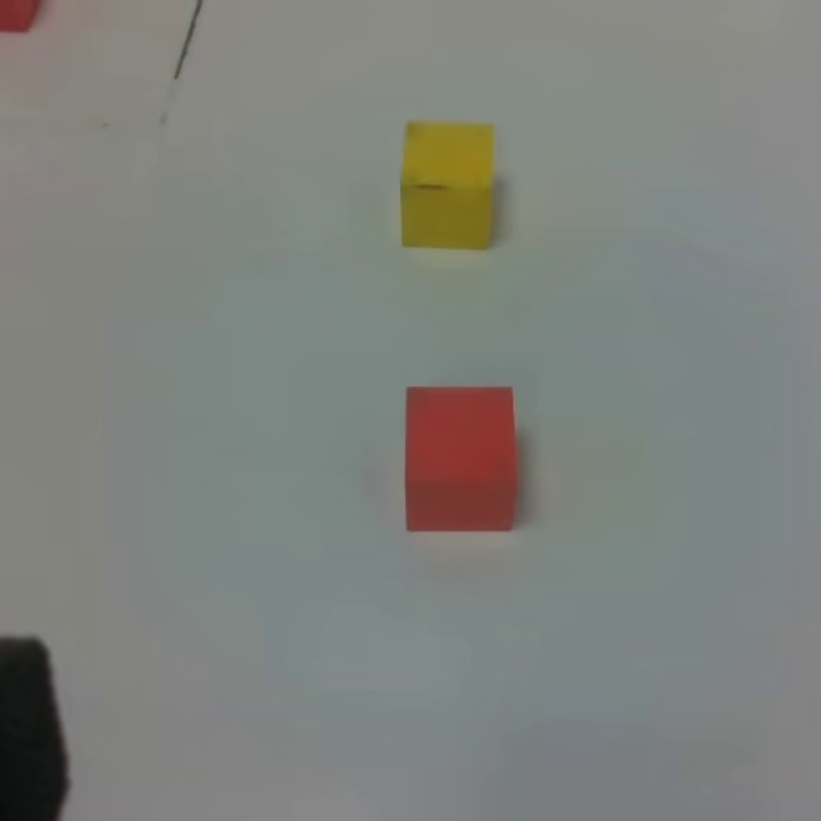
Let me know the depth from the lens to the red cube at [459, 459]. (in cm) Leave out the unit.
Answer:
36.7
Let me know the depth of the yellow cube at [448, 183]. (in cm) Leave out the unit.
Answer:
44.8
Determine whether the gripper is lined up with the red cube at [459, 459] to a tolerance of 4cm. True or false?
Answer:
False
